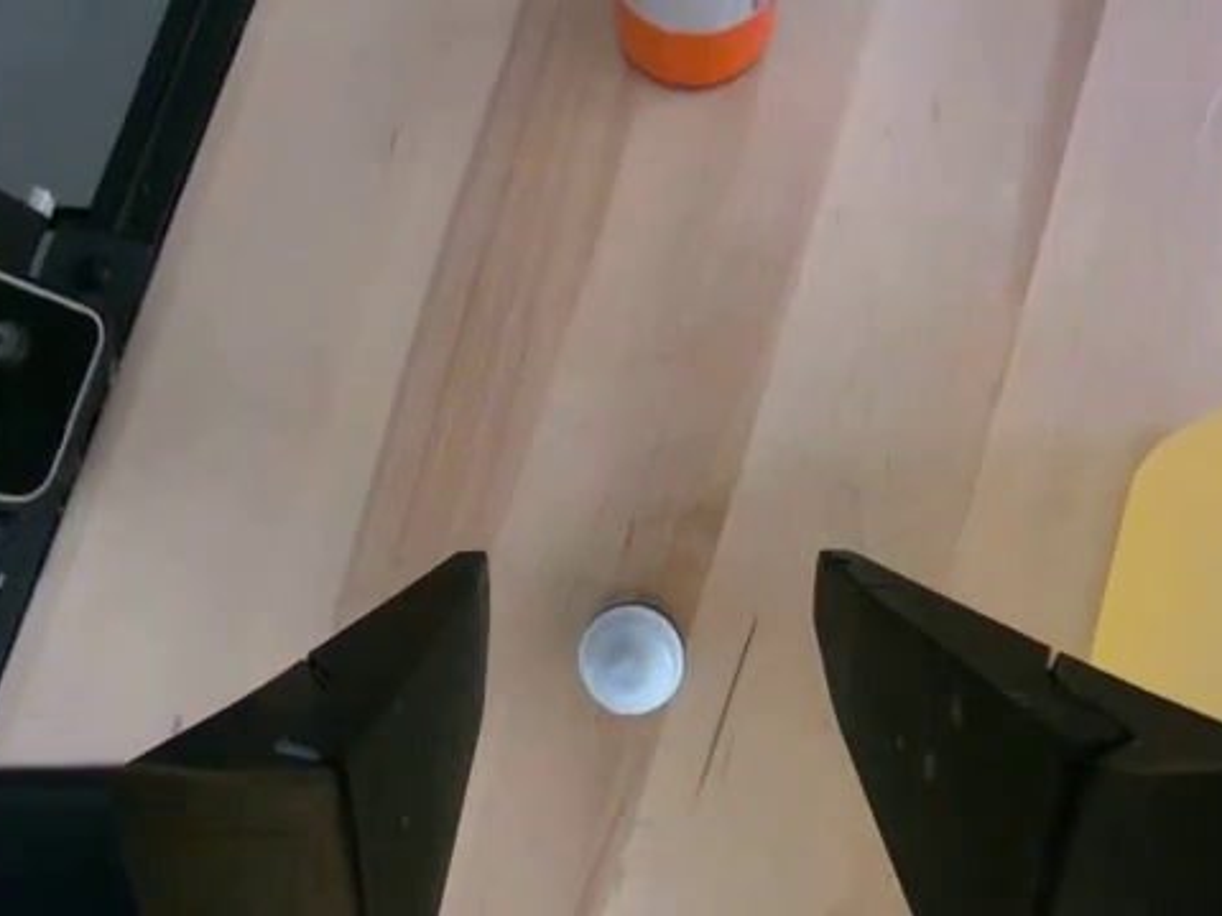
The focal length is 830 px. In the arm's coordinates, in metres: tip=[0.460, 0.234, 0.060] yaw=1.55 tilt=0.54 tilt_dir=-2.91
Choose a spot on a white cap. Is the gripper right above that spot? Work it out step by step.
White cap: pixel (631, 649)
Where the gripper would land: (688, 597)
Error right in the image ≈ -0.008 m
Error up in the image ≈ -0.008 m
Image right, in the arm's axes = (cos(yaw), sin(yaw)) = (cos(1.55), sin(1.55)) = (0.021, 1.000)
Image up, in the arm's axes = (-sin(yaw), cos(yaw)) = (-1.000, 0.021)
Move = error right * image right + error up * image up = -0.008 * (0.021, 1.000) + (-0.008) * (-1.000, 0.021) = (0.008, -0.008) m
Goal = tip + move = (0.460, 0.234) + (0.008, -0.008) = (0.468, 0.226) m
Distance to move = sqrt(0.008^2 + (-0.008)^2) = 0.011 m
Lined up (within 0.02 m)? 0.011 < 0.02, so yes
